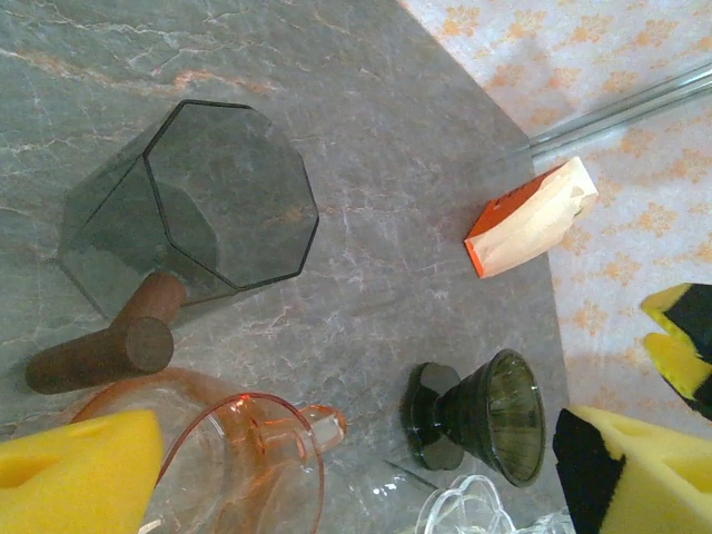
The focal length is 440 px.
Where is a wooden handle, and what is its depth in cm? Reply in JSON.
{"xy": [131, 349], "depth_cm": 13.7}
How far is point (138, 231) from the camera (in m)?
0.164
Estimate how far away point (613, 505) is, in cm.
7.3
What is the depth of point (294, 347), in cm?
30.4
